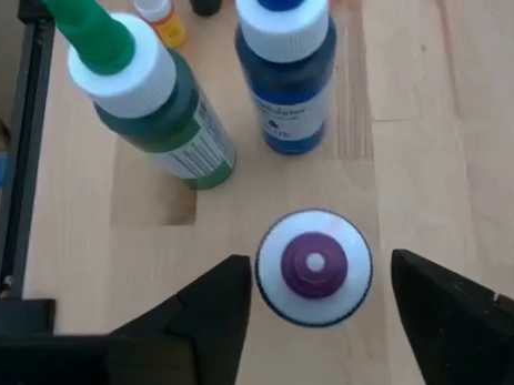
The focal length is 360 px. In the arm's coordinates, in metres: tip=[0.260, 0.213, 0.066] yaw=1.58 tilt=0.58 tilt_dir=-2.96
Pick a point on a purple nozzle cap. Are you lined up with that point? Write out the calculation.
Purple nozzle cap: at (314, 262)
Going straight down, the gripper lands at: (322, 262)
Offset right in the image ≈ -0.001 m
Offset up in the image ≈ -0.001 m
Image right, in the arm's axes = (cos(yaw), sin(yaw)) = (cos(1.58), sin(1.58)) = (-0.009, 1.000)
Image up, in the arm's axes = (-sin(yaw), cos(yaw)) = (-1.000, -0.009)
Move = offset right × image right + offset up × image up = -0.001 × (-0.009, 1.000) + (-0.001) × (-1.000, -0.009) = (0.001, -0.001) m
New position = tip + move = (0.260, 0.213) + (0.001, -0.001) = (0.261, 0.212) m
Length of the move = √(0.001² + (-0.001)²) = 0.001 m
Lined up (within 0.02 m)? 0.001 < 0.02, so yes
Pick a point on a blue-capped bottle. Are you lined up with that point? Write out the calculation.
Blue-capped bottle: at (284, 37)
Going straight down, the gripper lands at: (322, 262)
Offset right in the image ≈ -0.009 m
Offset up in the image ≈ 0.063 m
Image right, in the arm's axes = (cos(yaw), sin(yaw)) = (cos(1.58), sin(1.58)) = (-0.009, 1.000)
Image up, in the arm's axes = (-sin(yaw), cos(yaw)) = (-1.000, -0.009)
Move = offset right × image right + offset up × image up = -0.009 × (-0.009, 1.000) + 0.063 × (-1.000, -0.009) = (-0.063, -0.010) m
New position = tip + move = (0.260, 0.213) + (-0.063, -0.010) = (0.197, 0.203) m
Length of the move = √((-0.063)² + (-0.010)²) = 0.064 m
Lined up (within 0.02 m)? 0.064 ≥ 0.02, so no
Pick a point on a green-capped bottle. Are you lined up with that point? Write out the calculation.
Green-capped bottle: at (129, 72)
Going straight down, the gripper lands at: (322, 262)
Offset right in the image ≈ -0.052 m
Offset up in the image ≈ 0.050 m
Image right, in the arm's axes = (cos(yaw), sin(yaw)) = (cos(1.58), sin(1.58)) = (-0.009, 1.000)
Image up, in the arm's axes = (-sin(yaw), cos(yaw)) = (-1.000, -0.009)
Move = offset right × image right + offset up × image up = -0.052 × (-0.009, 1.000) + 0.050 × (-1.000, -0.009) = (-0.050, -0.052) m
New position = tip + move = (0.260, 0.213) + (-0.050, -0.052) = (0.210, 0.161) m
Length of the move = √((-0.050)² + (-0.052)²) = 0.072 m
Lined up (within 0.02 m)? 0.072 ≥ 0.02, so no
